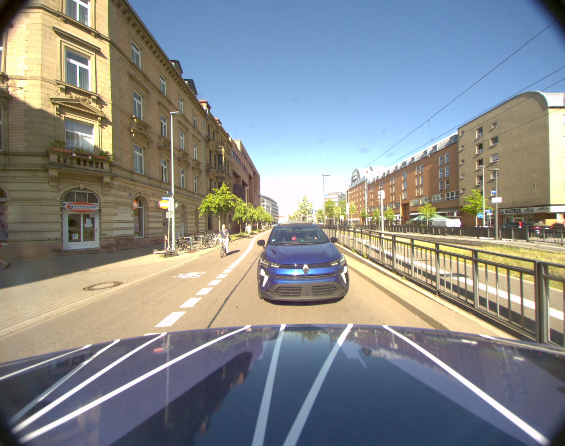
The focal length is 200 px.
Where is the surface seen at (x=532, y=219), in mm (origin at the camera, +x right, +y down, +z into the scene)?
(35392, -820, 28260)

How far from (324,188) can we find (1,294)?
48.0ft

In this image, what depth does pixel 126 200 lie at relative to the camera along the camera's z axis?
1290 centimetres

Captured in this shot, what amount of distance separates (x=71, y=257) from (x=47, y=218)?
7.25ft

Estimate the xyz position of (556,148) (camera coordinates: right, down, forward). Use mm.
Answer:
(34556, -9749, 25131)

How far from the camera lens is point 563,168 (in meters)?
25.1

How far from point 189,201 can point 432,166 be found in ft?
172

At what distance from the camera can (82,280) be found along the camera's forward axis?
261 inches

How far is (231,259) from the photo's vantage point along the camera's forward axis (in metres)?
10.1

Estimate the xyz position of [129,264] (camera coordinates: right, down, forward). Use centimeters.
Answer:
(-711, 181, 916)

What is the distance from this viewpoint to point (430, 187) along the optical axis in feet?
153

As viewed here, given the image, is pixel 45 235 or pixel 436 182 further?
pixel 436 182

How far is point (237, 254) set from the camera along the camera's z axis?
11.9 m

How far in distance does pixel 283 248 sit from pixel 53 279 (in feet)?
27.1

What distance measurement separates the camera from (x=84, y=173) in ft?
33.9

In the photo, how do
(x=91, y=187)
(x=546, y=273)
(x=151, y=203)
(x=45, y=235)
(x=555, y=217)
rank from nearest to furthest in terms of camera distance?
(x=546, y=273) < (x=45, y=235) < (x=91, y=187) < (x=151, y=203) < (x=555, y=217)

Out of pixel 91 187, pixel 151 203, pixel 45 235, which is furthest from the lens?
pixel 151 203

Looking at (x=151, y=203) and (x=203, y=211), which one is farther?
(x=203, y=211)

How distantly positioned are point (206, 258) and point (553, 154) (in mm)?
42354

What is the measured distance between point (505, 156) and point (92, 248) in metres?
49.9

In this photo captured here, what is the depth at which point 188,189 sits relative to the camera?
2102cm

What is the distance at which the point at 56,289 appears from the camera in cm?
567

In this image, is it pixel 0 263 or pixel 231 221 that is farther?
pixel 231 221
